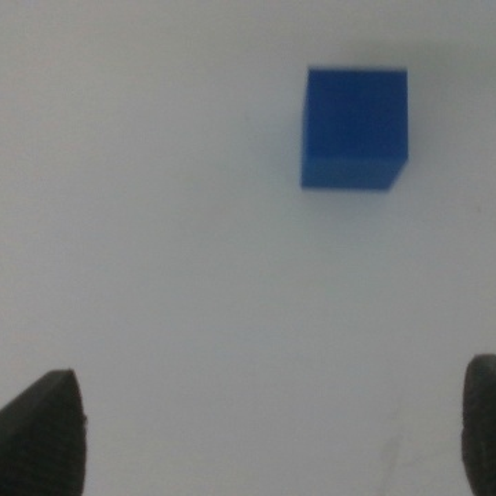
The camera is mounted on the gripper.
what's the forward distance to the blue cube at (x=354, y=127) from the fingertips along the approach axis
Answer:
About 20.0 cm.
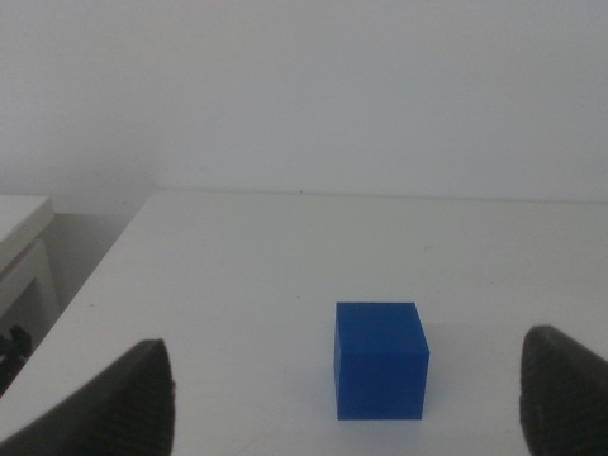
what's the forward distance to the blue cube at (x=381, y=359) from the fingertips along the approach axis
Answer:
About 16.9 cm.
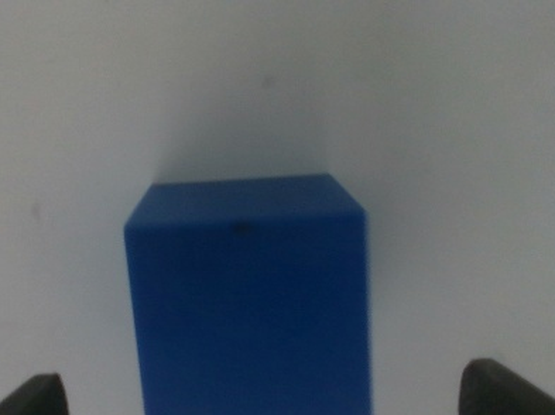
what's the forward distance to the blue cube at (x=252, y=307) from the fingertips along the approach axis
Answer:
About 2.1 cm.
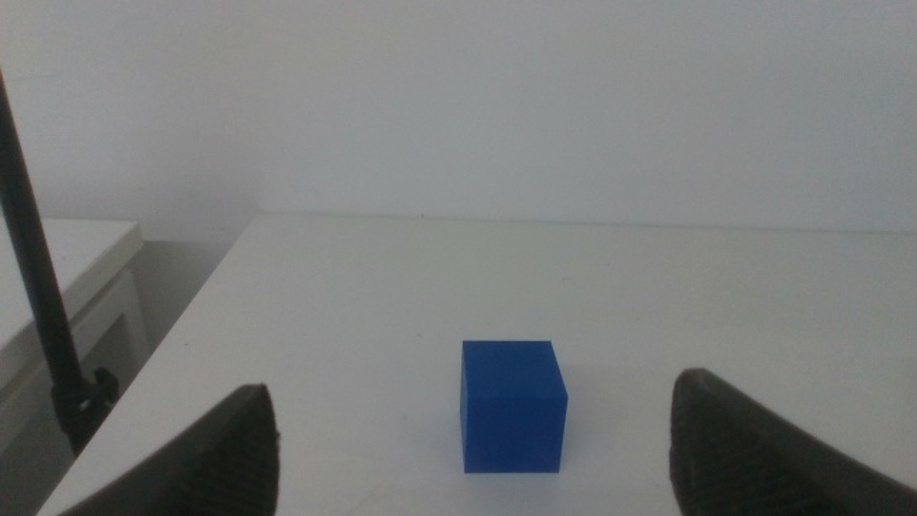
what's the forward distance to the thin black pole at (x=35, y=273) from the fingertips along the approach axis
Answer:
About 30.8 cm.
